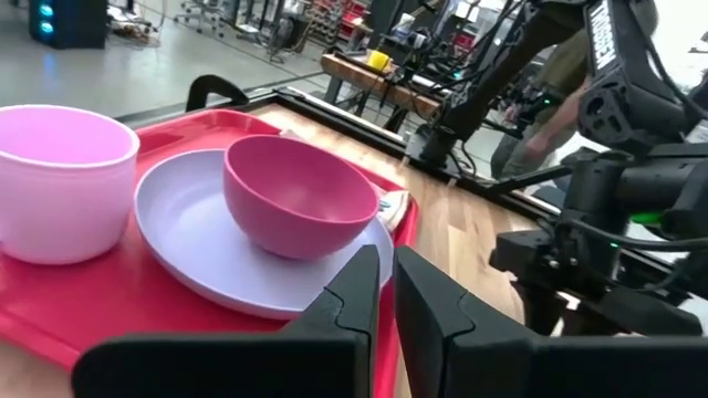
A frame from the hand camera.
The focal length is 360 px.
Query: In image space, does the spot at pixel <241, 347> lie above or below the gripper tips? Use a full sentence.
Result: The spot at pixel <241, 347> appears below the gripper tips in the shot.
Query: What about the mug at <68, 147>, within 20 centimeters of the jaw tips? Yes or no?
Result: no
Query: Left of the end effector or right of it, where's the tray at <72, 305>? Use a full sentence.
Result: In this image, the tray at <72, 305> sits on the gripper's left.
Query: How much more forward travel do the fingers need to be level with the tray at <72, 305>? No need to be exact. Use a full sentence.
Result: Depth-wise, along the approach, the tray at <72, 305> lies in front of the fingers by 11 centimeters.
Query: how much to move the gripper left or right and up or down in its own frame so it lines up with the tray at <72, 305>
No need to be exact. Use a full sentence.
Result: The sideways and vertical offset from the gripper's axis to the tray at <72, 305> is 20 centimeters left and 9 centimeters down.
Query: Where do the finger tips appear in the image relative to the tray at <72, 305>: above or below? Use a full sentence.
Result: The finger tips appear above the tray at <72, 305> in the image.
